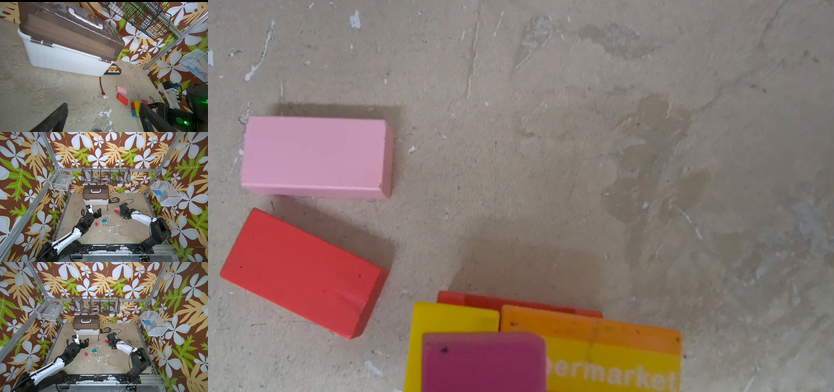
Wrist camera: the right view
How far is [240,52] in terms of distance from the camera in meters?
0.181

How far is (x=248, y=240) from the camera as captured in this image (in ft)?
0.485

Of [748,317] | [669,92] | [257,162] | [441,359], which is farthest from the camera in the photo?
[669,92]

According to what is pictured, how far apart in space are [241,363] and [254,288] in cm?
3.5

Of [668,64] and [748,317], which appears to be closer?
[748,317]

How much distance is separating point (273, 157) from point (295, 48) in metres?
0.058

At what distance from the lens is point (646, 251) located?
17.9cm

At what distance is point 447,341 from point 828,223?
0.186m

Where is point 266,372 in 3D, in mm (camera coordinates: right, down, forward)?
(-110, 71, 150)

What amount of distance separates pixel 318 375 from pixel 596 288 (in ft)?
0.412

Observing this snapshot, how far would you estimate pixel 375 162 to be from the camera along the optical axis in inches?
6.33

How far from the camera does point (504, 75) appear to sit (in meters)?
0.192

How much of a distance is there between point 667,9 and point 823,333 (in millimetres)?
153

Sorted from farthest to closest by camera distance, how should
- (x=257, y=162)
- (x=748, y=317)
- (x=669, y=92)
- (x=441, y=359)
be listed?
(x=669, y=92)
(x=748, y=317)
(x=257, y=162)
(x=441, y=359)

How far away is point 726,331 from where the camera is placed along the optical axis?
17.5cm

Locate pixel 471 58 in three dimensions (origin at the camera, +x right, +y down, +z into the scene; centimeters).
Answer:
(-2.5, -5.9, 19.2)

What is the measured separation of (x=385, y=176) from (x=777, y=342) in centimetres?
18.0

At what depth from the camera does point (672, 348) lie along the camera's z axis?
5.00 inches

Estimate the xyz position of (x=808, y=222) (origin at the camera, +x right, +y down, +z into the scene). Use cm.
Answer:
(12.5, 1.3, 19.0)

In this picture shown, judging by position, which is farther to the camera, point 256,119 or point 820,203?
point 820,203

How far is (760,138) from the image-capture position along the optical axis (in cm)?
19.7

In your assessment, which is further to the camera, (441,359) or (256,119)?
(256,119)

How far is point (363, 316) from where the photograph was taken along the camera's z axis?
150 millimetres
